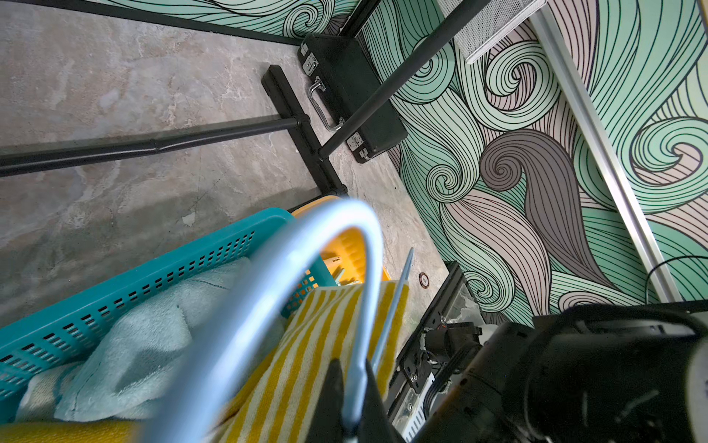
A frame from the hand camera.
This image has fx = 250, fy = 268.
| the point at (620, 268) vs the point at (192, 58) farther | the point at (620, 268) |
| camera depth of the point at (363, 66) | 0.68 meters |
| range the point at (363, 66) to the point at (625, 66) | 0.54 meters |
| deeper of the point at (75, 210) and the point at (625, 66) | the point at (625, 66) |
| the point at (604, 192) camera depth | 0.54 meters |
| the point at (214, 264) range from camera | 0.31 meters |
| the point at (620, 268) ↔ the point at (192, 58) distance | 0.98 meters |
